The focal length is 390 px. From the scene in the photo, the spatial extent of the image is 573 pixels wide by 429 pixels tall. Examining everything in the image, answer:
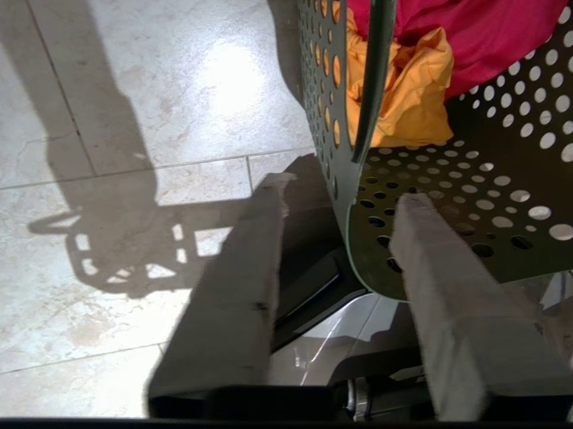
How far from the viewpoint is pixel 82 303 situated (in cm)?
67.3

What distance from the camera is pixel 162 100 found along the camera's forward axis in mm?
529

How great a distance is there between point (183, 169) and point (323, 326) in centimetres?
31.1

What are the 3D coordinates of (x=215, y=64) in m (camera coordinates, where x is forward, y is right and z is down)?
(0.517, -0.094, -0.199)

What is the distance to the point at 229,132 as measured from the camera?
0.565 meters

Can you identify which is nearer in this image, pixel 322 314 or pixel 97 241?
pixel 322 314

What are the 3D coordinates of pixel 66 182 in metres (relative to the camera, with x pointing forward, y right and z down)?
(0.561, -0.311, -0.046)

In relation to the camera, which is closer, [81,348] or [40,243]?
[40,243]

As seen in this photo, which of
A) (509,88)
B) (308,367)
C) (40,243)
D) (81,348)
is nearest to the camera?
(509,88)

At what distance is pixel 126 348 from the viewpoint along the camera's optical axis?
0.745 metres

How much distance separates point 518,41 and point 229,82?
34.6cm

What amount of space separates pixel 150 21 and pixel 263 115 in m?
0.182

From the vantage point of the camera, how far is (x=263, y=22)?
0.504m

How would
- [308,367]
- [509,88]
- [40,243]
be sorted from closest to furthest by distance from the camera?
[509,88] → [308,367] → [40,243]

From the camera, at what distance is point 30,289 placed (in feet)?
2.098

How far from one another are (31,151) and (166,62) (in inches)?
8.61

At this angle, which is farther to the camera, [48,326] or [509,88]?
[48,326]

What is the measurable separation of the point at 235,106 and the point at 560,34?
1.255 ft

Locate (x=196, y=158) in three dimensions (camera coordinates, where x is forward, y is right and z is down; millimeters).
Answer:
(576, -131, -83)

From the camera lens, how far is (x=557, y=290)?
1.516 ft

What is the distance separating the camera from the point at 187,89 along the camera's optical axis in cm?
52.7

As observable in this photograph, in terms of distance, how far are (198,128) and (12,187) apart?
269mm

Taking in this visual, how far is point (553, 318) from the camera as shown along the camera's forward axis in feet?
1.588
